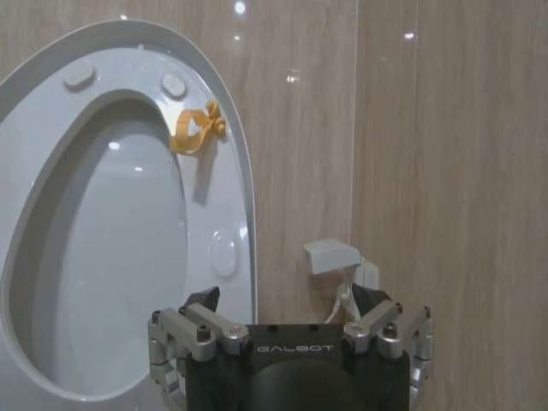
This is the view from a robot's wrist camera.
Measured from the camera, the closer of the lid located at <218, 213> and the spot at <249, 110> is the lid located at <218, 213>.
